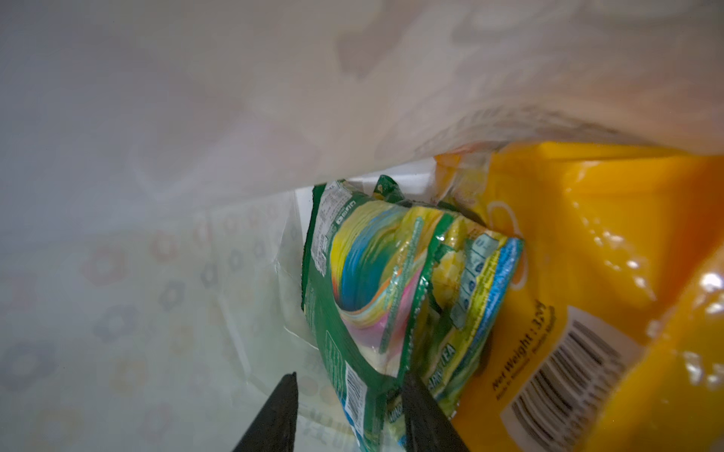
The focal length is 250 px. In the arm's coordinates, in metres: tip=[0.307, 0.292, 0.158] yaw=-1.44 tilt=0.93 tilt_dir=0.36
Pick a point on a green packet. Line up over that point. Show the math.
Green packet: at (364, 281)
Spot straight below the gripper: (363, 384)
Offset right in the picture ≈ 0.005 m
Offset up in the picture ≈ 0.041 m
Picture right, in the arm's axes = (cos(yaw), sin(yaw)) = (cos(-1.44), sin(-1.44)) = (0.130, -0.991)
Picture up, in the arm's axes = (-sin(yaw), cos(yaw)) = (0.991, 0.130)
Move = offset right · picture right + offset up · picture up = 0.005 · (0.130, -0.991) + 0.041 · (0.991, 0.130) = (0.041, 0.000) m
Goal = tip + move = (0.307, 0.292) + (0.041, 0.000) = (0.348, 0.292) m
Length of the move = √(0.041² + 0.000²) = 0.041 m
Already lined up (within 0.02 m)? 0.041 ≥ 0.02, so no
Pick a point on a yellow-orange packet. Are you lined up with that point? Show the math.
Yellow-orange packet: at (607, 254)
Spot straight below the gripper: (363, 384)
Offset right in the picture ≈ 0.083 m
Offset up in the picture ≈ 0.033 m
Picture right, in the arm's axes = (cos(yaw), sin(yaw)) = (cos(-1.44), sin(-1.44)) = (0.130, -0.991)
Picture up, in the arm's axes = (-sin(yaw), cos(yaw)) = (0.991, 0.130)
Move = offset right · picture right + offset up · picture up = 0.083 · (0.130, -0.991) + 0.033 · (0.991, 0.130) = (0.043, -0.078) m
Goal = tip + move = (0.307, 0.292) + (0.043, -0.078) = (0.350, 0.214) m
Length of the move = √(0.043² + (-0.078)²) = 0.089 m
Lined up (within 0.02 m)? 0.089 ≥ 0.02, so no
